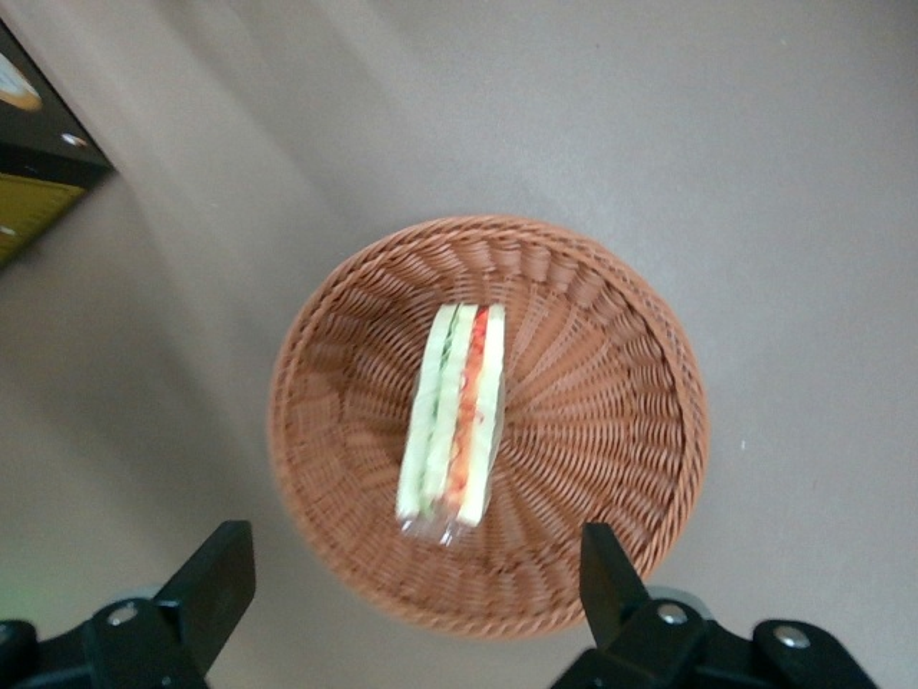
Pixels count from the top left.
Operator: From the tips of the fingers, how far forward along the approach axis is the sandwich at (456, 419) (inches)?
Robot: 6.5
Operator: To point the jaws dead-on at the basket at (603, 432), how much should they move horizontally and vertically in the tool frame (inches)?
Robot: right by 4.5; down by 1.8
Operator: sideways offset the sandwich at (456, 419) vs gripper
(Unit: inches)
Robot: right by 0.4
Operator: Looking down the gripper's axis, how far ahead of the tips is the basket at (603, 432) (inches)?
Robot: 9.2
